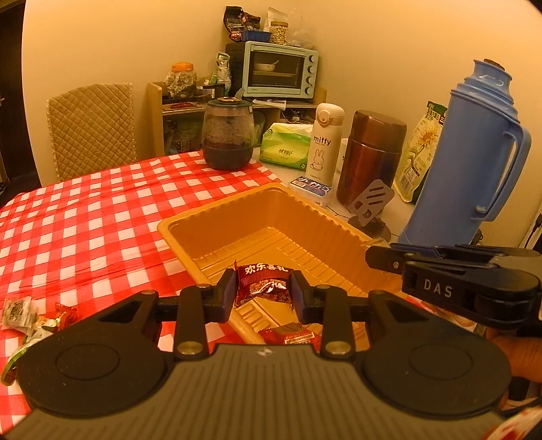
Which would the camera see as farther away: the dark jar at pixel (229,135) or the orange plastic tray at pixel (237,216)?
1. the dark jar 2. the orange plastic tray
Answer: 1.
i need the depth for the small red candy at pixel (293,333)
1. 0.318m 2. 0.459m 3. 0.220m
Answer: 3.
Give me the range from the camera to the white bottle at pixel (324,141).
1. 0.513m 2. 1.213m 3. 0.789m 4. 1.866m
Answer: 1.
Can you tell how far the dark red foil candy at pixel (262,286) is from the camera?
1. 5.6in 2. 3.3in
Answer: 1.
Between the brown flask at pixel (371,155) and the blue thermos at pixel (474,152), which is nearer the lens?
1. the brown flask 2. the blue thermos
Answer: 2.
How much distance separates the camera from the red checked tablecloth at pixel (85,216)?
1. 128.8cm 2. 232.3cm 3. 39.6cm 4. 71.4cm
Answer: 3.
